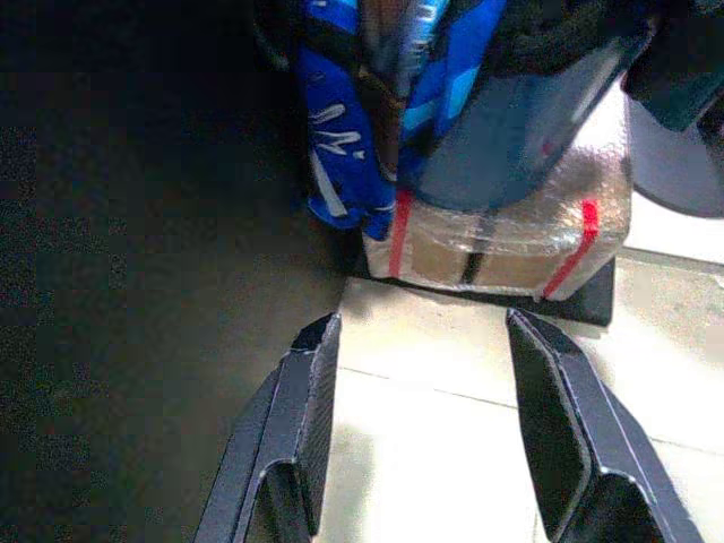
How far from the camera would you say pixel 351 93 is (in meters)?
0.313

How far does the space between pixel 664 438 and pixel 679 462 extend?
34 mm

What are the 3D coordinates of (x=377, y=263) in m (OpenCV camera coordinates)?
(0.017, -0.012, 0.744)

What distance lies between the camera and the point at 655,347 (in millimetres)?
714

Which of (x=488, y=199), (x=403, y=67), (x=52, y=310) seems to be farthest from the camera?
(x=488, y=199)

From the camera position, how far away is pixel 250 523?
0.064 m

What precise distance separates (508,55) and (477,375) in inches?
19.89

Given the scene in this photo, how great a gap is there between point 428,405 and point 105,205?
22.76 inches

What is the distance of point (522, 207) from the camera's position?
556 millimetres

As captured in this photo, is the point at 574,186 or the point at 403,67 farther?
the point at 574,186

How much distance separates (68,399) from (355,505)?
51.2cm

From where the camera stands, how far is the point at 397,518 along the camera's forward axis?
0.641 metres

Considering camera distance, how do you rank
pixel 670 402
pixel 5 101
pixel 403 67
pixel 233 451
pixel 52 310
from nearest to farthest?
pixel 233 451 < pixel 5 101 < pixel 52 310 < pixel 403 67 < pixel 670 402

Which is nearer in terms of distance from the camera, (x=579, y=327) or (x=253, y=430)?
(x=253, y=430)

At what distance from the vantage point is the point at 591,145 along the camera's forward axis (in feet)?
1.764

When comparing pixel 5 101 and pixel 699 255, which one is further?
pixel 699 255

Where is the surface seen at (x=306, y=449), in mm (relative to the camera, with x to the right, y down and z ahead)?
(-10, 30, 76)

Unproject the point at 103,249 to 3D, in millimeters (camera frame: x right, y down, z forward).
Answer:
(-132, -10, 230)

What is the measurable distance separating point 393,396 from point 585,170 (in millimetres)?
415

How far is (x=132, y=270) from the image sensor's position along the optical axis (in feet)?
0.838

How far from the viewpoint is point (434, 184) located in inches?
20.70

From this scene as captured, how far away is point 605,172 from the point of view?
1.762 feet
